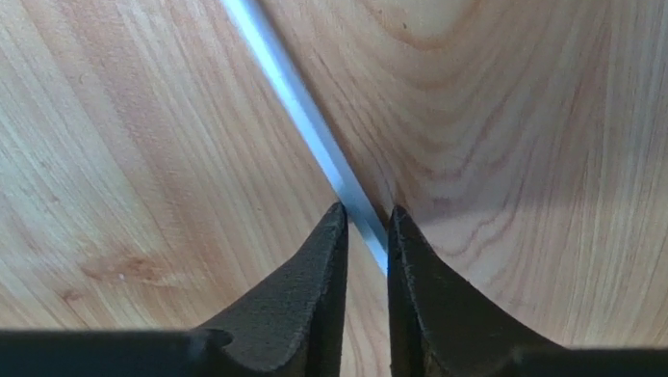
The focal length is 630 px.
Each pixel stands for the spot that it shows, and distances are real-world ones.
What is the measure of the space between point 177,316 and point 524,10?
5.94 inches

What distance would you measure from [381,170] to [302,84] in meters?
0.028

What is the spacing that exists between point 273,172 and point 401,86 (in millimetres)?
40

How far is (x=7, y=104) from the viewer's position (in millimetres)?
144

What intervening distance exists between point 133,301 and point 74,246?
29mm

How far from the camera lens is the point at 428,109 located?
0.124 metres

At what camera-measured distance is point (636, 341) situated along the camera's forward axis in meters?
0.175

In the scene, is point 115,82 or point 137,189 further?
point 137,189

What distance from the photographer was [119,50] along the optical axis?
0.126 m

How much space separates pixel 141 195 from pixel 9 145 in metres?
0.033

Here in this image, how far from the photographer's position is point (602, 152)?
12.5 centimetres

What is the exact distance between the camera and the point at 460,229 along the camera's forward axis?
15.1cm

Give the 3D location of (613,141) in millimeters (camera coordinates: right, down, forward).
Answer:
(56, -9, 122)

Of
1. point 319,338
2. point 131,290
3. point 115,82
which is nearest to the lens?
point 319,338

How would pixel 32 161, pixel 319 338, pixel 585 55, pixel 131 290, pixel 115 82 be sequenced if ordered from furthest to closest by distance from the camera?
pixel 131 290, pixel 32 161, pixel 115 82, pixel 585 55, pixel 319 338

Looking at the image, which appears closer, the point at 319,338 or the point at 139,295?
the point at 319,338

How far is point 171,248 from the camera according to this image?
177mm

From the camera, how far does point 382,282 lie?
173mm

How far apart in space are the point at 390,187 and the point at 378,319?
60 mm

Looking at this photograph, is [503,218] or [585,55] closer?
[585,55]

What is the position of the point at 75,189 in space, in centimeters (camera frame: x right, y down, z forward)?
(-6.6, 0.0, 16.4)

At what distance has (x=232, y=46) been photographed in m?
0.120

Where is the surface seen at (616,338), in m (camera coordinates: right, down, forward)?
(0.080, 0.043, 0.176)
